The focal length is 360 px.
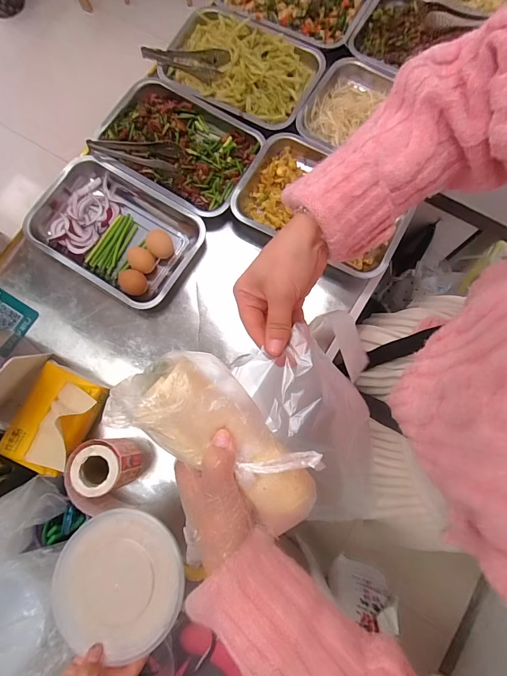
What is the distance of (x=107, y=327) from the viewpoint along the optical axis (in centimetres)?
64.1

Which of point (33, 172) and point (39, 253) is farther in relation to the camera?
point (33, 172)

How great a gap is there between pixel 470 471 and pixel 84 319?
0.61 metres

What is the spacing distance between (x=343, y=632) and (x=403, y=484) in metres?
0.25

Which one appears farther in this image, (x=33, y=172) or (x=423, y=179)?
(x=33, y=172)

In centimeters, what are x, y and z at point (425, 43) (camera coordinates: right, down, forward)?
(35.0, -60.4, 76.3)

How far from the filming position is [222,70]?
72.4cm

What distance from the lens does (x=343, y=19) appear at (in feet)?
2.56

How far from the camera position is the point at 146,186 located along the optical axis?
2.183ft

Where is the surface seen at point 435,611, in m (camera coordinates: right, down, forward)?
(0.560, 0.843, 1.103)

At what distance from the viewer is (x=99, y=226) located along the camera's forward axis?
66.7 cm

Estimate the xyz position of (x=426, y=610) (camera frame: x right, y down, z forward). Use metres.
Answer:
(0.531, 0.843, 1.104)

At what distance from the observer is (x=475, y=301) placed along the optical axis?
343mm

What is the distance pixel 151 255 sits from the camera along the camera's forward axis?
2.132 feet

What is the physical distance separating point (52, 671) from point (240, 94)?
0.93 meters

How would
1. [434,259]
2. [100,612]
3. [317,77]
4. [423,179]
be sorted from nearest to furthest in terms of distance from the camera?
[423,179] → [100,612] → [317,77] → [434,259]

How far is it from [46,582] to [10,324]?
1.395 ft

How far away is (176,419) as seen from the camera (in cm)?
26.4

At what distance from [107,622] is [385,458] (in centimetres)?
40.1

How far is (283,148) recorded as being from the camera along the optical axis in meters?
0.71

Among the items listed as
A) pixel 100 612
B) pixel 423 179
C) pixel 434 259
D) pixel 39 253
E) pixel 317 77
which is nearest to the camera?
pixel 423 179

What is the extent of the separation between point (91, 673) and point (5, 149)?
6.119 feet
